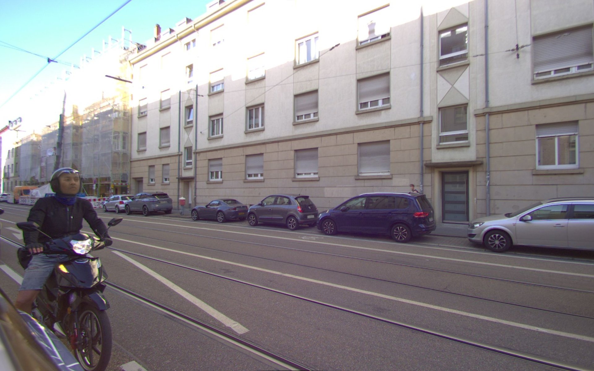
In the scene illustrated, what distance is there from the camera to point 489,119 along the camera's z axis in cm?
1217

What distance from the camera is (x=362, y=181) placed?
15.4m

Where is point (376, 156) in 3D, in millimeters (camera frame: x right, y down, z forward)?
(4157, -1362, 15263)

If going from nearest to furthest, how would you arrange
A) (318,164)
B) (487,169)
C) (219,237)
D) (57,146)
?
1. (219,237)
2. (487,169)
3. (318,164)
4. (57,146)

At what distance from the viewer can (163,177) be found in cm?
2758

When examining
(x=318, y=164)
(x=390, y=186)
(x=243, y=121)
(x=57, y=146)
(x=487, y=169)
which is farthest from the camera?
(x=57, y=146)

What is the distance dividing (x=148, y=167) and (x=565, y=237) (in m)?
29.6

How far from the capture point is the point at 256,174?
20.4 metres

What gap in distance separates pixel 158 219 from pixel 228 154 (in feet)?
20.6

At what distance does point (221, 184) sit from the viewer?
22.3m

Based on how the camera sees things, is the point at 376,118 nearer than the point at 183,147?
Yes

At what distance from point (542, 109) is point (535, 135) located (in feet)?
2.96

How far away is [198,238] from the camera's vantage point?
1040 centimetres

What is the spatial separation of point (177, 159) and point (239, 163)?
775 cm

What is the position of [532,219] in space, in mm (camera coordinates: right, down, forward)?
(6387, 905, 8201)

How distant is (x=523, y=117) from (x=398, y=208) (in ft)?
19.8

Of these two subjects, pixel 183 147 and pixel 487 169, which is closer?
pixel 487 169

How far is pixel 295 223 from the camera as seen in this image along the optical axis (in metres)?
13.2

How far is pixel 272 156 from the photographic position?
63.2 ft

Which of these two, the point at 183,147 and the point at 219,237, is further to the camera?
the point at 183,147

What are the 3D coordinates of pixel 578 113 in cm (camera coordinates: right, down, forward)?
(979, -238, 1055)

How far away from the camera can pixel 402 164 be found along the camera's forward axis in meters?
14.2

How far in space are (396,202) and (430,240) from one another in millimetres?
1724
